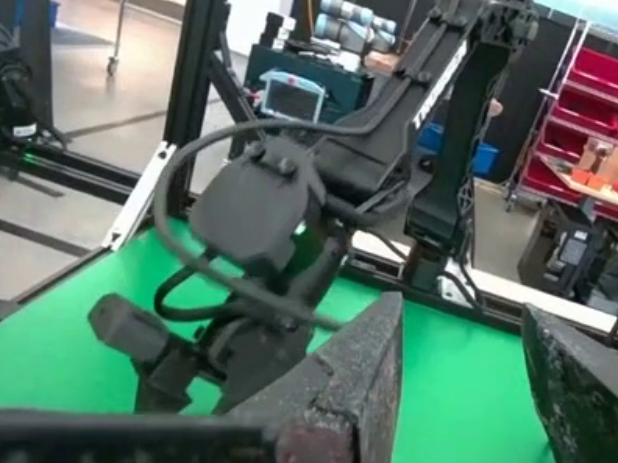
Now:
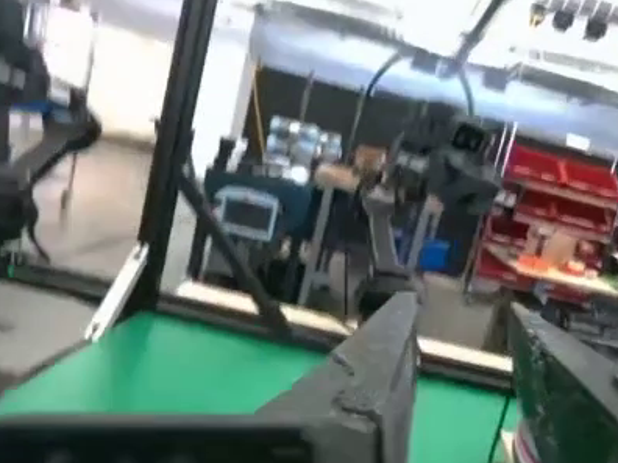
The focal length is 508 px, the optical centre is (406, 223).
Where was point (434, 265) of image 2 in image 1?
[479, 170]
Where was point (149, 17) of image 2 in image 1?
out of view
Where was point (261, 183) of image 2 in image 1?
[308, 66]
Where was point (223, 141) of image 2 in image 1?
[271, 16]
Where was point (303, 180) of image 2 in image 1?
[353, 65]
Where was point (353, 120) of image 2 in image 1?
[410, 2]
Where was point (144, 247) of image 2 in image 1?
[171, 145]
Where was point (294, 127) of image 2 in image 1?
[347, 6]
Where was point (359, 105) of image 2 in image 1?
out of view
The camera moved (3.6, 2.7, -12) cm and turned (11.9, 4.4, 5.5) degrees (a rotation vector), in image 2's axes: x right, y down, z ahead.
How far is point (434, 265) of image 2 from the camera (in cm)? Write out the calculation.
Same point in image 1: (479, 170)
Lens distortion: small
Corrected for the turn = (479, 170) rotated by (-11.9, -4.4, -5.5) degrees = (439, 271)
Shift in y = 271 - 265 = 6 px, too small to triangulate
Depth: about 380.1 cm
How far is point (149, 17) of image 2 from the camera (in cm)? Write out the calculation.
Same point in image 1: out of view, so can't triangulate
Depth: about 410.2 cm
